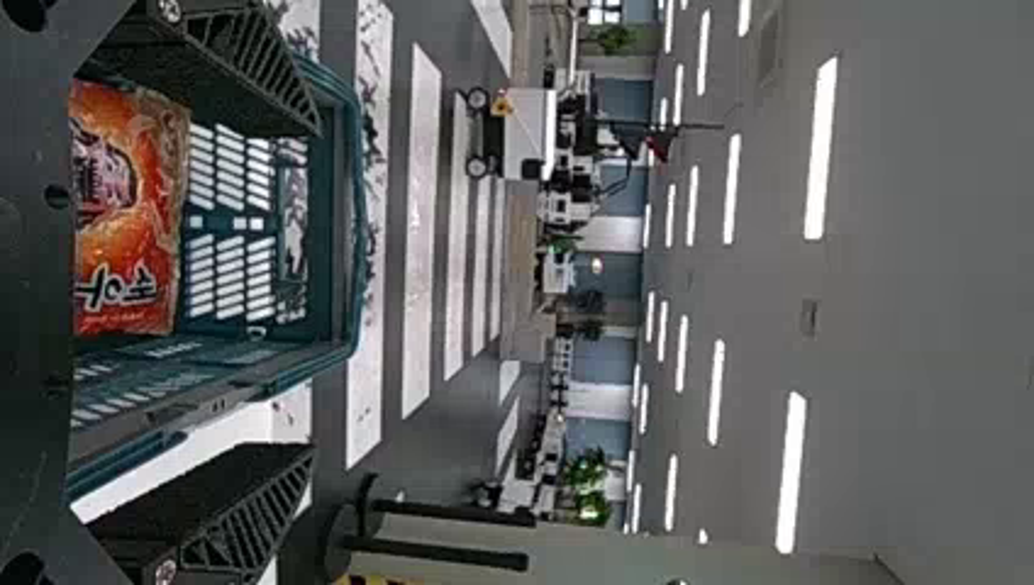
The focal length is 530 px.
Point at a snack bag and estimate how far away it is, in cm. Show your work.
Location: (130, 127)
Edges: (128, 94), (134, 333)
Size in the image = √((134 − 128)² + (333 − 94)²) = 239 px
Real size ≈ 15.2 cm
Distance from the camera = focal length × real size ÷ size in the image = 530 × 15.2 ÷ 239 = 33.7 cm
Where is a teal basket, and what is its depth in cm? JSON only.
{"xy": [274, 262], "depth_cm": 42.2}
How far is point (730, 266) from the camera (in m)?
6.137
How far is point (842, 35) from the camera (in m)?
3.630
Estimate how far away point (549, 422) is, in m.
12.836
